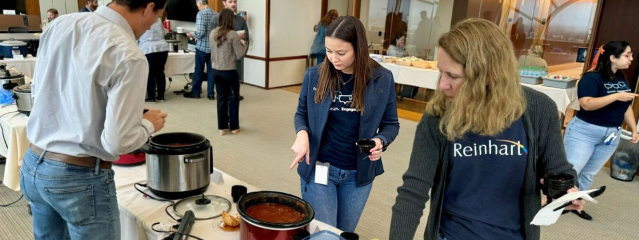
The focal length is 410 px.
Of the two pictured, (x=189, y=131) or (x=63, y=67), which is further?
(x=189, y=131)

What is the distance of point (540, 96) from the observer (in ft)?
3.68

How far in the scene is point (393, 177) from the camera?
3547mm

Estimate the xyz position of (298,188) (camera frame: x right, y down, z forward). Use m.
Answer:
(-0.16, 0.53, 3.21)

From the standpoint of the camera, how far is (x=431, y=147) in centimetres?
116

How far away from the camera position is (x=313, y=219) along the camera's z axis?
1419mm

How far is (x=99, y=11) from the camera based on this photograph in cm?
121

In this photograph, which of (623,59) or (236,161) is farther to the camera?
(236,161)

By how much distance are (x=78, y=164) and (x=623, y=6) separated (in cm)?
589

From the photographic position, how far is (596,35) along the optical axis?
505 cm

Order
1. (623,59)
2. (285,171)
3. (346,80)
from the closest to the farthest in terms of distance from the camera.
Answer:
(346,80)
(623,59)
(285,171)

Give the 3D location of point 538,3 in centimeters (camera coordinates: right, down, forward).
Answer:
(296, -157, 558)

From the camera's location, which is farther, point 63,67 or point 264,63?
point 264,63

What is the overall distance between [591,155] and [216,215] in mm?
2669

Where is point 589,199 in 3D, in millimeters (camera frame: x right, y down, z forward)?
(582, 171, 890)

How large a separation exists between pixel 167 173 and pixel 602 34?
550 centimetres

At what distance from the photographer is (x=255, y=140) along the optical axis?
4.38 metres

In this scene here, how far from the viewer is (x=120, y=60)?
111 centimetres

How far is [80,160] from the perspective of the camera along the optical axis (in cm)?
122

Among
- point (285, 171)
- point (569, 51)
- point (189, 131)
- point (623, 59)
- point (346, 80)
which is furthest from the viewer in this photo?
point (569, 51)

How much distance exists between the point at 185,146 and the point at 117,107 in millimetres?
465

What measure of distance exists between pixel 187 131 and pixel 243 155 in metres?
0.97

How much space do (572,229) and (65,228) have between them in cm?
299
